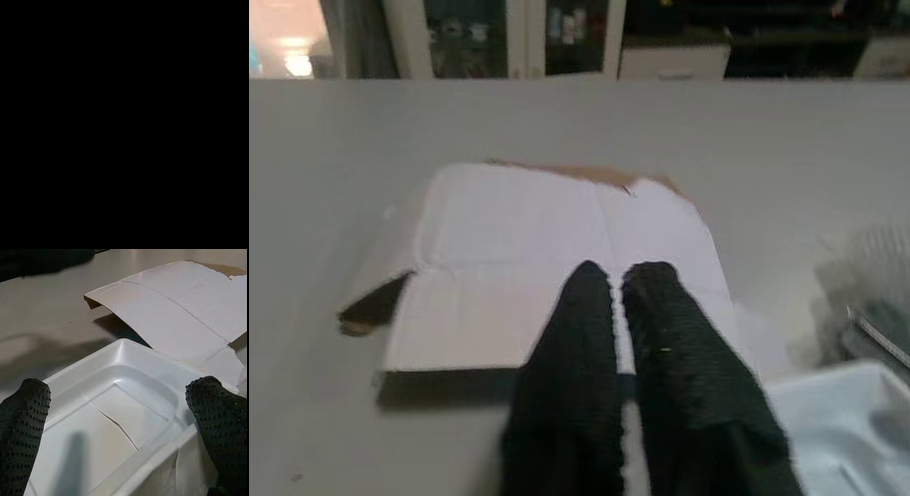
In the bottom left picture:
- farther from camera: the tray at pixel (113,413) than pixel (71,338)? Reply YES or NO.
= NO.
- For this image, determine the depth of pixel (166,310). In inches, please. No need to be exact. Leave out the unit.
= 8
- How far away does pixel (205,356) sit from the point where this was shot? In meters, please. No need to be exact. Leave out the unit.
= 0.17
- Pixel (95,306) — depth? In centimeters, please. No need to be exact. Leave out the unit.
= 27
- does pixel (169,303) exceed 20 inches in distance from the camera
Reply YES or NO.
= NO.
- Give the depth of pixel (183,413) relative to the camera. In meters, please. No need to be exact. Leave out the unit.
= 0.13
